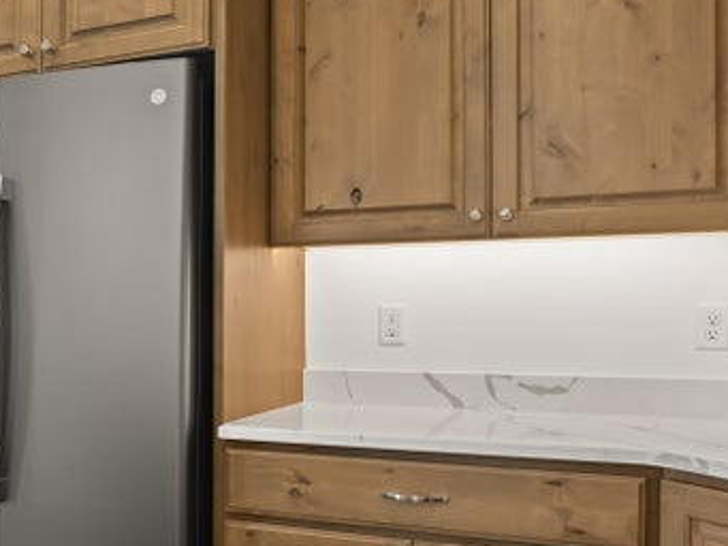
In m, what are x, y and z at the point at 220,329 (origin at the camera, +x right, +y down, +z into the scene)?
(-0.34, 0.14, 1.96)

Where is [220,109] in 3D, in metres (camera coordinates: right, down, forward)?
(-0.34, -0.39, 1.98)

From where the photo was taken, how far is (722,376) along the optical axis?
7.29 feet

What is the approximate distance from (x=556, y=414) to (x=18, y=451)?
4.56 ft

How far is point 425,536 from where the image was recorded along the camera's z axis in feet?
5.90

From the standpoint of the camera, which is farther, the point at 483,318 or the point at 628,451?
the point at 483,318

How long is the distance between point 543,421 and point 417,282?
1.77 ft

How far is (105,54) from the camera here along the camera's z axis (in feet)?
6.77

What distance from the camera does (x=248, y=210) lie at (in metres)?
2.12

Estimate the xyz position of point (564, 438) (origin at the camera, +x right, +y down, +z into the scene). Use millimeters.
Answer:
(412, 349, 1803)

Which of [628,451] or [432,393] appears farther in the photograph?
[432,393]

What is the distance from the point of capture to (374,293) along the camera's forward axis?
8.08 ft

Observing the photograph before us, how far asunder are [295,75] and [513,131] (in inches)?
23.2

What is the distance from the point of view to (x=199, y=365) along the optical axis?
1.94 metres

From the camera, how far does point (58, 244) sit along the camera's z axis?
196 centimetres

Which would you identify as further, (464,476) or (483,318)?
(483,318)

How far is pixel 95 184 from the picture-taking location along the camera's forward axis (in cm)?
195

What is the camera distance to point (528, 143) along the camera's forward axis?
6.89 ft

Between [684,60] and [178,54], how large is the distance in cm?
116

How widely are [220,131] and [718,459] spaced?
4.09 ft

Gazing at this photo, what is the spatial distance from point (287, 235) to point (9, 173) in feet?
2.41
